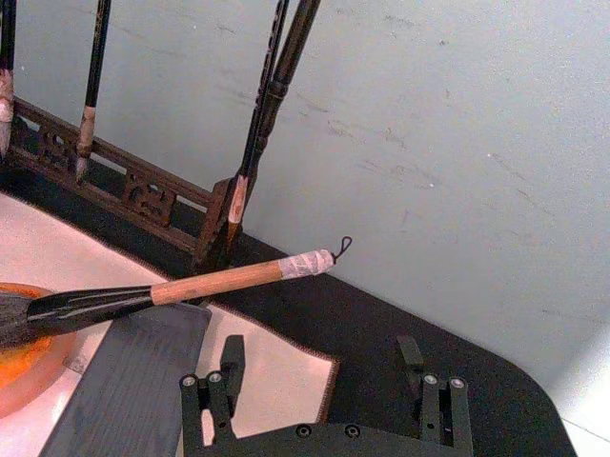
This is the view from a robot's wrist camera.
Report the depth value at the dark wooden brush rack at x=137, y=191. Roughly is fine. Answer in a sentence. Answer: It's about 327 mm away.
